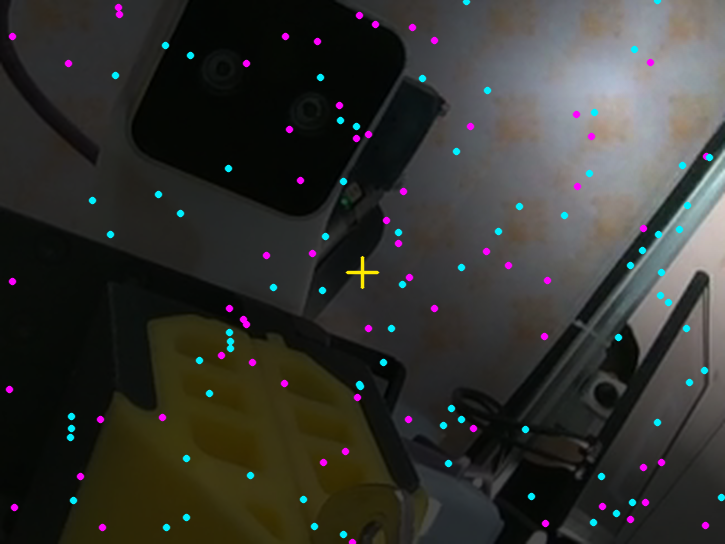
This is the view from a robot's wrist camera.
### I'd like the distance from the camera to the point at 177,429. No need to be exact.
Maybe 4 inches.

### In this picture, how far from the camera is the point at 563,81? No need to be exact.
Roughly 31 inches.

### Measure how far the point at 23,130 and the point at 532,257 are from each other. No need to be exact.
~18 inches

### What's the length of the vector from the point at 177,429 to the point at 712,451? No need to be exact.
Approximately 128 inches.

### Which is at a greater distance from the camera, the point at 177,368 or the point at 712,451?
The farther one is the point at 712,451.

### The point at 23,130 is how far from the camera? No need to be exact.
The depth is 25 inches.

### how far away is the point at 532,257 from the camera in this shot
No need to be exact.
I'd say 32 inches.

